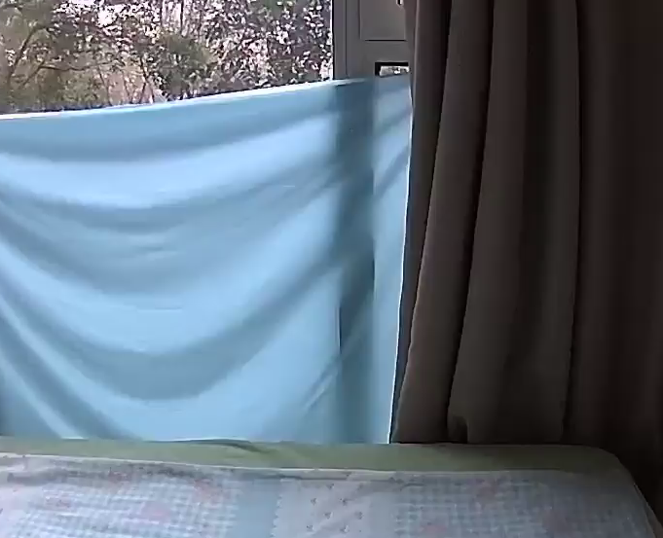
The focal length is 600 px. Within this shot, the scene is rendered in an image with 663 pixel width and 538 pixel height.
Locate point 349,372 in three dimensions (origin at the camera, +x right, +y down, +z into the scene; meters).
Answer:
(0.036, 0.214, 1.233)

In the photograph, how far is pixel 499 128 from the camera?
2.844 feet

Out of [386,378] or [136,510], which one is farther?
[386,378]

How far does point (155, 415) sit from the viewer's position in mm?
1274

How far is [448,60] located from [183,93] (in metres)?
0.54

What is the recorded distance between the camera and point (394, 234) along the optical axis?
115.4 cm

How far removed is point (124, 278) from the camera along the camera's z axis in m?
1.20

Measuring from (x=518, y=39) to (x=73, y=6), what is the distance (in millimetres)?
888

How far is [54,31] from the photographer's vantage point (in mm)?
1121

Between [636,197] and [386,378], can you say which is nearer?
[636,197]

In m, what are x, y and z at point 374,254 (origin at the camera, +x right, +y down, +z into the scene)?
(0.083, -0.029, 1.166)

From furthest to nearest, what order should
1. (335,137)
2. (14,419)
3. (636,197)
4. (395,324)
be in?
(14,419) → (395,324) → (335,137) → (636,197)

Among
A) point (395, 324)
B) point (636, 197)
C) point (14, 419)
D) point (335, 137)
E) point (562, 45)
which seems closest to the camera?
point (562, 45)

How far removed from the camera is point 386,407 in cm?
125.1

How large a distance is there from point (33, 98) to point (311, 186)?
647 millimetres

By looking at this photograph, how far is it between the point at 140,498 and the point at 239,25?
884 millimetres

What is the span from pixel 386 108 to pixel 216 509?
0.76m

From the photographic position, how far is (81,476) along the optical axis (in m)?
0.93

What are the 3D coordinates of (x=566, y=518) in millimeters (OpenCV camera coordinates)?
(352, 362, 787)

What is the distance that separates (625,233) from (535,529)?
0.51 meters

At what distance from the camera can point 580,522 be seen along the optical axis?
2.530 feet

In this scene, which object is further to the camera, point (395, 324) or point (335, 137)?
point (395, 324)

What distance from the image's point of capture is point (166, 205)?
45.75 inches
